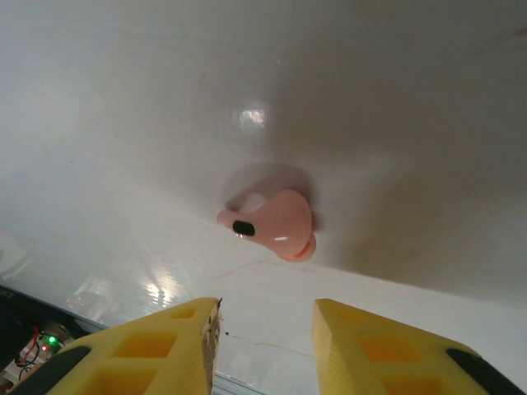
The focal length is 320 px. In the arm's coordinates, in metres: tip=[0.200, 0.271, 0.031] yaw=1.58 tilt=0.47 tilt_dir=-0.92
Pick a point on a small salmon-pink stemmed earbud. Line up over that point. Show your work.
Small salmon-pink stemmed earbud: pixel (278, 225)
Spot straight below the gripper: (289, 259)
Error right in the image ≈ -0.001 m
Error up in the image ≈ 0.028 m
Image right, in the arm's axes = (cos(yaw), sin(yaw)) = (cos(1.58), sin(1.58)) = (-0.009, 1.000)
Image up, in the arm's axes = (-sin(yaw), cos(yaw)) = (-1.000, -0.009)
Move = error right · image right + error up · image up = -0.001 · (-0.009, 1.000) + 0.028 · (-1.000, -0.009) = (-0.028, -0.001) m
Target = tip + move = (0.200, 0.271) + (-0.028, -0.001) = (0.172, 0.270) m
Length of the move = √((-0.028)² + (-0.001)²) = 0.028 m
Lined up before the move (within 0.02 m)? 0.028 ≥ 0.02, so no
